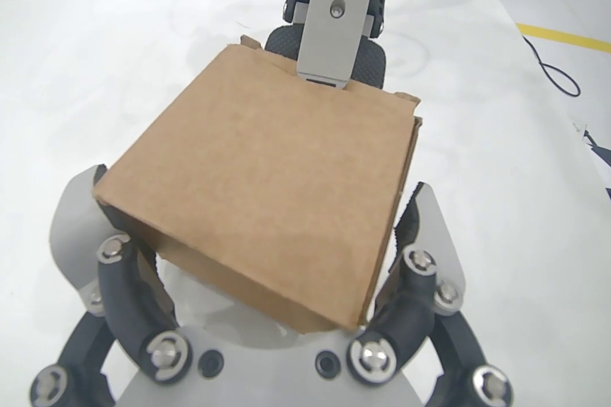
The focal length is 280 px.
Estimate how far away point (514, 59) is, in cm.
26.2
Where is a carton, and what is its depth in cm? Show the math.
Pixel: (278, 134)
Edge pixels: (138, 137), (392, 226)
Size in the image = sqrt((392 - 138)**2 + (226 - 137)**2) = 269 px
True size ~ 8.6 cm
Depth = focal length * true size / size in the image = 280 * 8.6 / 269 = 9.0 cm
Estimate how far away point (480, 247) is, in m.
0.164
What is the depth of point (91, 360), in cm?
6.9
